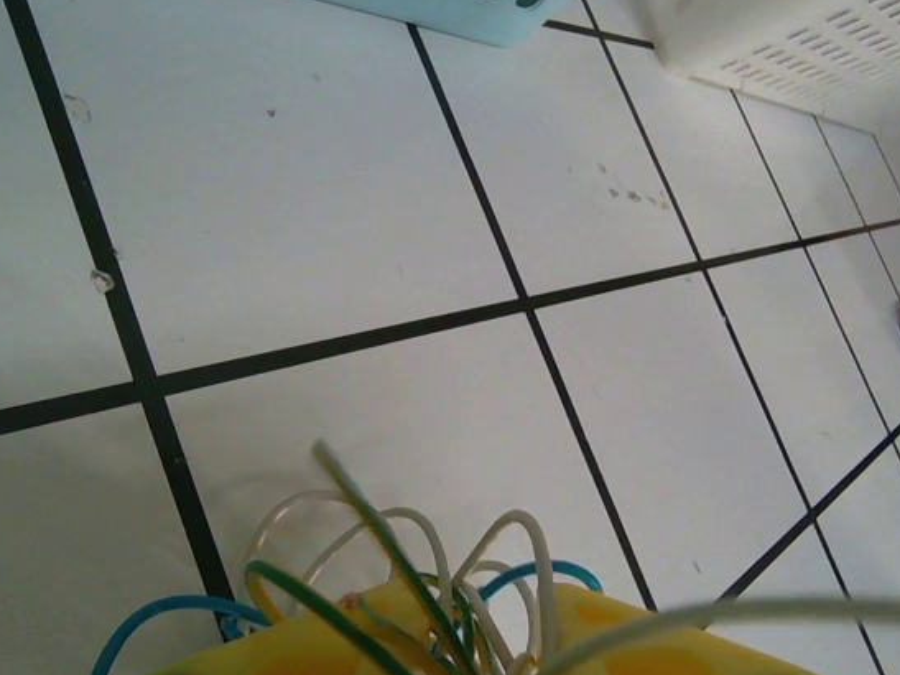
Relative to the end effector, the white basket at pixel 871,53 falls on the right.
Relative to the gripper's fingertips, the blue basket at pixel 482,10 is positioned 0.1 cm to the right, 8.4 cm up and 14.5 cm forward.
The white basket at pixel 871,53 has a depth from the camera of 28.0 cm.
